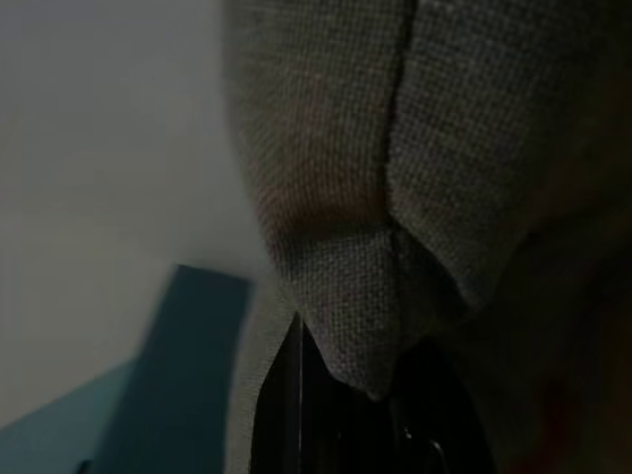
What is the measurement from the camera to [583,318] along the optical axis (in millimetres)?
103

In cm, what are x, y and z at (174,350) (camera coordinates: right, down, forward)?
(-25.5, 20.5, 82.3)

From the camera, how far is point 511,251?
0.064 meters

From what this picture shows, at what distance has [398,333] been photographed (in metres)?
0.066

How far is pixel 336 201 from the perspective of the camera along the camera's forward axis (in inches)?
2.43

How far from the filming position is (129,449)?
2.632ft

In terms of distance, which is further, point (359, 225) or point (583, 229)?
point (583, 229)

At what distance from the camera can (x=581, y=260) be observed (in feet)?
0.311

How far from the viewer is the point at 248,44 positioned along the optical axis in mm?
62

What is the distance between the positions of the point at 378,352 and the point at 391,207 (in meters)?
0.022

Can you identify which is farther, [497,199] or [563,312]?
[563,312]

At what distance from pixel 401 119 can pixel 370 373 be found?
1.45 inches

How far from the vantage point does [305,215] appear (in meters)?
0.064

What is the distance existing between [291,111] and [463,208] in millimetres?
26

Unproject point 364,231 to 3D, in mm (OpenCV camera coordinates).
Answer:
(7, -1, 63)

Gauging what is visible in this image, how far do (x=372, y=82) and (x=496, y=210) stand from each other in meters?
0.023

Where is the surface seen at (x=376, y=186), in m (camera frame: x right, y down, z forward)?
(0.008, -0.007, 0.059)

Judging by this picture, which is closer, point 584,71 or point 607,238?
point 584,71

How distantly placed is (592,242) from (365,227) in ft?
0.186

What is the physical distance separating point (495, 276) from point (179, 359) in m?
0.832

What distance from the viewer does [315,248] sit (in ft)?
0.216
